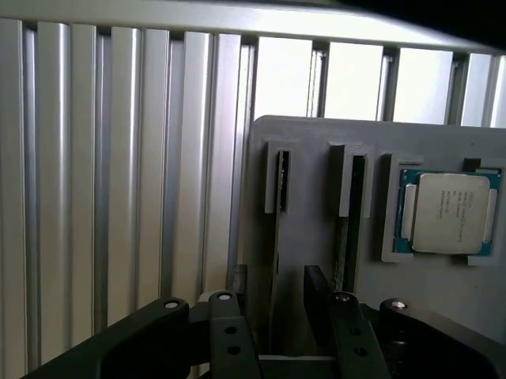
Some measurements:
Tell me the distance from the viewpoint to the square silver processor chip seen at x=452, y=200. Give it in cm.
approx. 15.9 cm

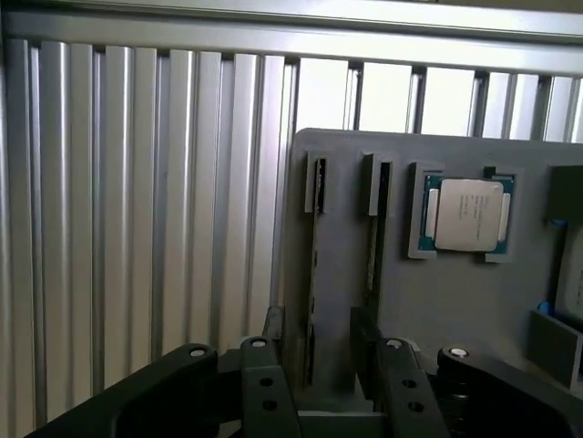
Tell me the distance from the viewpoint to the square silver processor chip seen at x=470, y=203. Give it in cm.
approx. 20.9 cm

